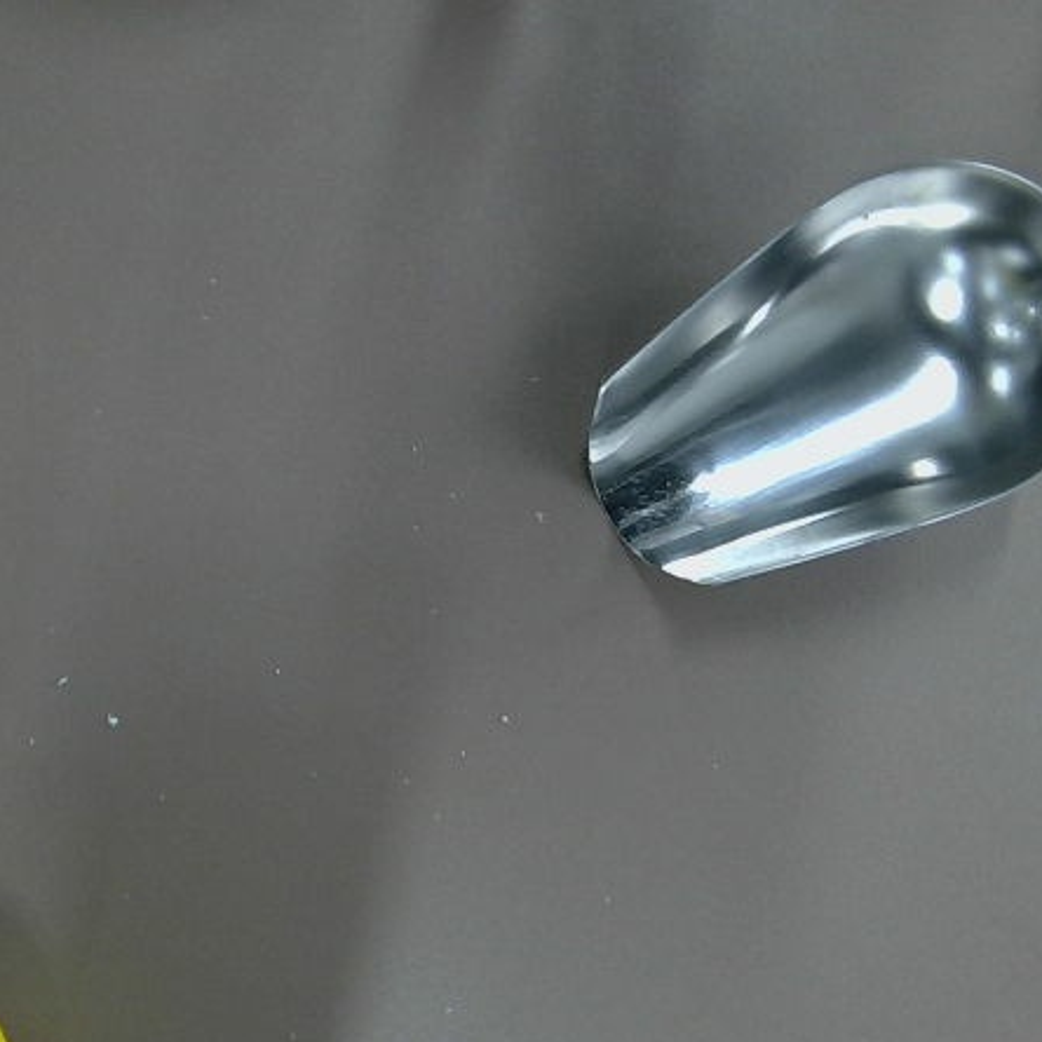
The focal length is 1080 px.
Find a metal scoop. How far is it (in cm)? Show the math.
Position in the image: (862, 432)
Edges: (871, 178), (973, 508)
Size in the image = sqrt((973 - 871)**2 + (508 - 178)**2) = 345 px
Physical size ~ 10.3 cm
Distance from the camera = focal length * physical size / size in the image = 1080 * 10.3 / 345 = 32.2 cm
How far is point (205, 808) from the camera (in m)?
0.327
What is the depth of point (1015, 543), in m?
0.336
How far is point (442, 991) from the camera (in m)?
0.323
